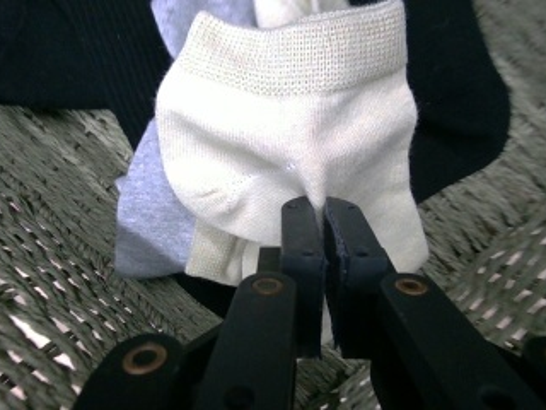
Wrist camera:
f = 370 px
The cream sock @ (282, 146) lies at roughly 0.108 m from the camera.
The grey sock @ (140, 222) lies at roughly 0.164 m from the camera.
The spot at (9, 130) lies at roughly 0.194 m from the camera.
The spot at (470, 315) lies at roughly 0.156 m from the camera.
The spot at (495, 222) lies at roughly 0.181 m from the camera.
